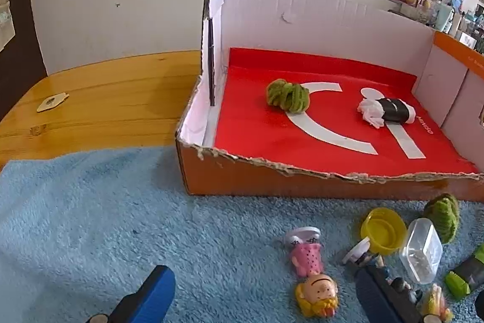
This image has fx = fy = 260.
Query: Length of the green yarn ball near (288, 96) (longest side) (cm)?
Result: approx. 4.2 cm
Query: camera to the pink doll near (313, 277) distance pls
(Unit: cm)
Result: approx. 12.2 cm
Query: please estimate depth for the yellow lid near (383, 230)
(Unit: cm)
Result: approx. 15.4 cm
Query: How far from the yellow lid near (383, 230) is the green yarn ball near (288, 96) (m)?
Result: approx. 0.142 m
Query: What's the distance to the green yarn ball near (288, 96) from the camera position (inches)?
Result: approx. 8.6 in
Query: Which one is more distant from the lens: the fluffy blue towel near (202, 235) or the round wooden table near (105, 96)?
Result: the round wooden table
